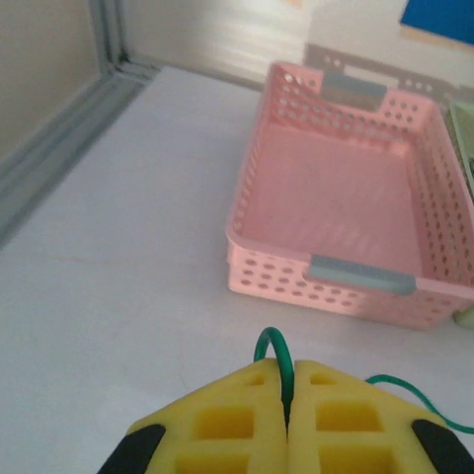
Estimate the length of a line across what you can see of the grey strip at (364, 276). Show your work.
Actual size ≈ 7.9 cm
Edge pixels: (310, 265), (416, 287)
Apparent size = √((416 - 310)² + (287 - 265)²) = 108 px
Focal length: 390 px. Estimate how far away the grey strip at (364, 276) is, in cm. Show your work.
Depth = focal length · actual size / apparent size = 390 · 7.9 / 108 = 28.5 cm
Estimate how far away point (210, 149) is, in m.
0.462
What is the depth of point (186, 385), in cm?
28.6
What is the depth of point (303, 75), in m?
0.464
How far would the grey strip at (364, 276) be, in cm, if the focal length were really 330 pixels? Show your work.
Depth = focal length · actual size / apparent size = 330 · 7.9 / 108 = 24.1 cm
